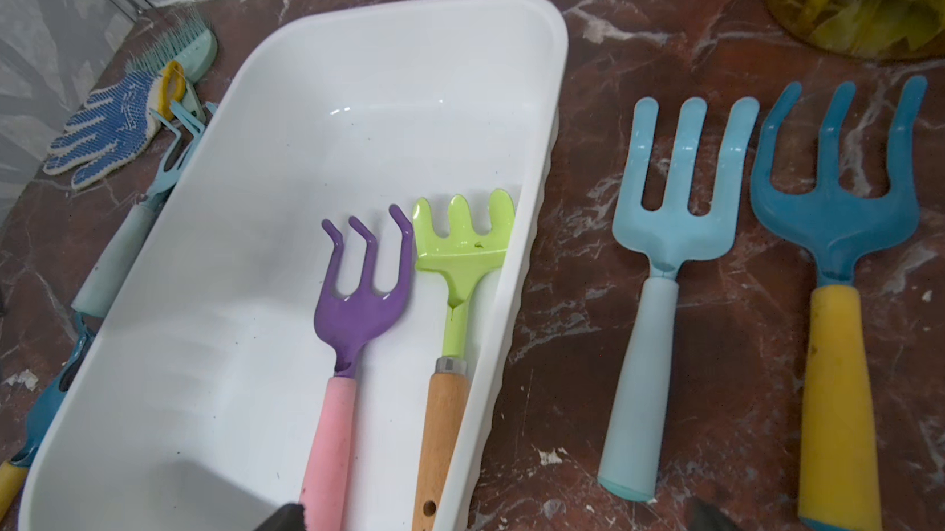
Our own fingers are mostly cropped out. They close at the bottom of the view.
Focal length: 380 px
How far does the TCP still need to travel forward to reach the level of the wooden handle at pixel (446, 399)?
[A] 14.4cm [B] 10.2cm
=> B
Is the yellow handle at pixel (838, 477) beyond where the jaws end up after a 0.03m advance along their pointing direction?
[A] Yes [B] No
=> A
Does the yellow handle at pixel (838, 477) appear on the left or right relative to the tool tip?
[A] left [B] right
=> B
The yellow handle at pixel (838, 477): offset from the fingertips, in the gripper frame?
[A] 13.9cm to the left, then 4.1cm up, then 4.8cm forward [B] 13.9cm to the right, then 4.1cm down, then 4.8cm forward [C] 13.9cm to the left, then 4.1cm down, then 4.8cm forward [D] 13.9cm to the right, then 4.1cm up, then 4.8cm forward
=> B
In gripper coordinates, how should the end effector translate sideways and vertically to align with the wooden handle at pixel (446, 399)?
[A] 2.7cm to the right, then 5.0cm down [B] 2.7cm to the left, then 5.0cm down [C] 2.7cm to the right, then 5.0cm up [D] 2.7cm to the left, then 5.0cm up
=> B
